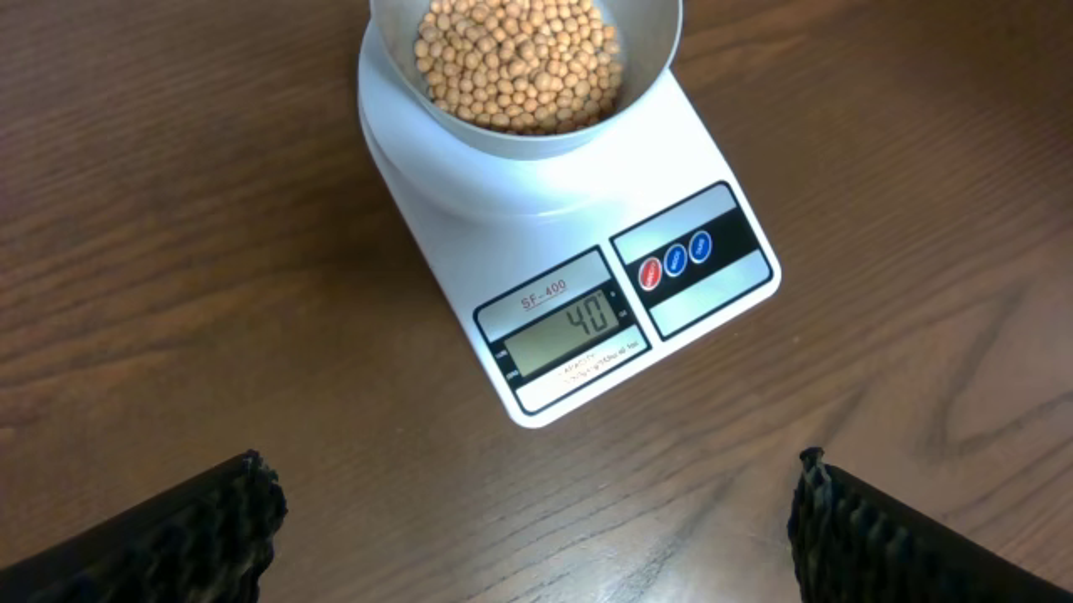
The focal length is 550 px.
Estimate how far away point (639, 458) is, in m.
0.26
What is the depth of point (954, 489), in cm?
27.4
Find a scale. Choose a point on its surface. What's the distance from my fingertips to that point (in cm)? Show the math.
Where the fingertips would meet: at (535, 495), depth ≈ 9.5 cm
Scale: at (503, 218), depth ≈ 24.3 cm
Forward = object depth − fingertip depth = 24.3 − 9.5 = 14.8 cm
Right of the fingertips ≈ -1.6 cm
Down from the fingertips ≈ -7.1 cm
Distance = √(forward² + right² + down²) = √(14.8² + (-1.6)² + (-7.1)²) = 16.5 cm
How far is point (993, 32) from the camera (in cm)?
32.4
